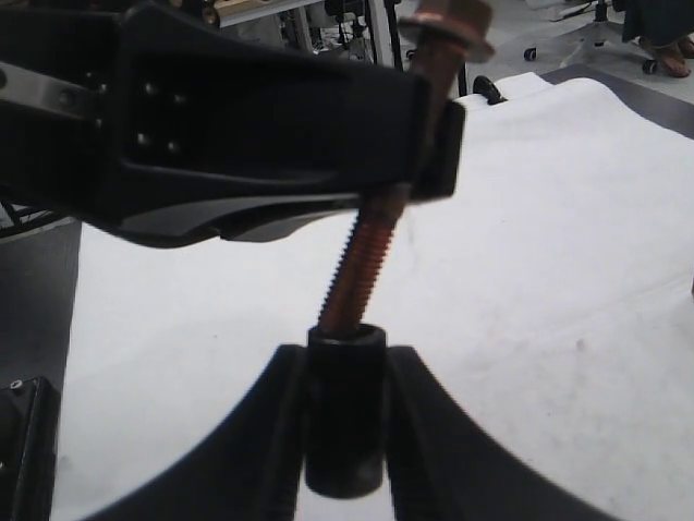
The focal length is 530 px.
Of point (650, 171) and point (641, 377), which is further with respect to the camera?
point (650, 171)

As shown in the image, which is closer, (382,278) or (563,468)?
(563,468)

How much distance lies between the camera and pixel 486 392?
332mm

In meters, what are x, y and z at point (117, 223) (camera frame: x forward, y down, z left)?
(0.123, -0.008, 0.053)

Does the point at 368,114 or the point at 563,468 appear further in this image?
the point at 563,468

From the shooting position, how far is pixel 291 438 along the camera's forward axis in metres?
0.09

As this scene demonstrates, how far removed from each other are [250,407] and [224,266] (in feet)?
1.37

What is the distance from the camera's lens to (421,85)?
0.10 metres

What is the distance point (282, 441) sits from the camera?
0.08m

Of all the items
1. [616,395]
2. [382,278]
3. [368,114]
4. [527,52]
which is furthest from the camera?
[527,52]

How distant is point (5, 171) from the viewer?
0.12 meters

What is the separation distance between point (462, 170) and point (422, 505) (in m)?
0.50

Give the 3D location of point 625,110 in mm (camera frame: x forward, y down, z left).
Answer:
(570, -162, -301)

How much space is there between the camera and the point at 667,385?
0.31 meters

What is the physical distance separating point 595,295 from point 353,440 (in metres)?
0.32

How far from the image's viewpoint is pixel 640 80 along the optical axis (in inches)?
89.00

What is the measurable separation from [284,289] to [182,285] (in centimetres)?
10.2

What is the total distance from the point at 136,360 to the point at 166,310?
55 millimetres

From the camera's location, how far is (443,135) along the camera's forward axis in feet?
0.35

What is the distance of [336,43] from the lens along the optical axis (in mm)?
2877

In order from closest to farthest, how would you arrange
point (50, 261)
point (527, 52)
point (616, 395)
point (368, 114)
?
point (368, 114)
point (616, 395)
point (50, 261)
point (527, 52)

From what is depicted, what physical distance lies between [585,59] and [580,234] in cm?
250.8

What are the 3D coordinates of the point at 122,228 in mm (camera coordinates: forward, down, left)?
(125, -8, 52)
